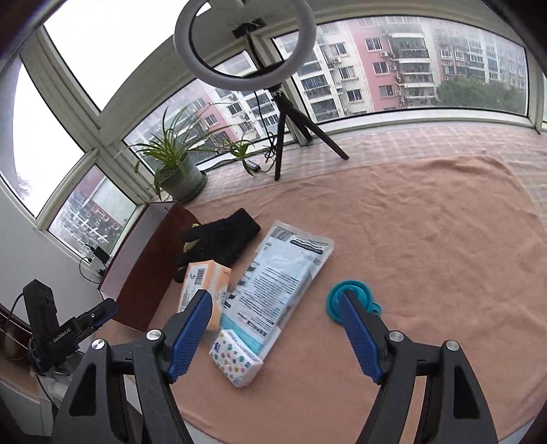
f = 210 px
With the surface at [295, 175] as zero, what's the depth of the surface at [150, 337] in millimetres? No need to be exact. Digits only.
-410
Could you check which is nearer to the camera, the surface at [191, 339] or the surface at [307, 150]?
surface at [191, 339]
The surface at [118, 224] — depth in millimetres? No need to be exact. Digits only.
738
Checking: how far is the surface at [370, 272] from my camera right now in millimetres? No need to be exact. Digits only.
274
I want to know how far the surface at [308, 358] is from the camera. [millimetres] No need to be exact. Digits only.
242
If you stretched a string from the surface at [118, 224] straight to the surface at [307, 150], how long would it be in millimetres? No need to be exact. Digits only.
818
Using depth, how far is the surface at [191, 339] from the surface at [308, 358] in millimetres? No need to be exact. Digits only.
214
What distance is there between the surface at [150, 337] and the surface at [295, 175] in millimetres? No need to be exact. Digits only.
461
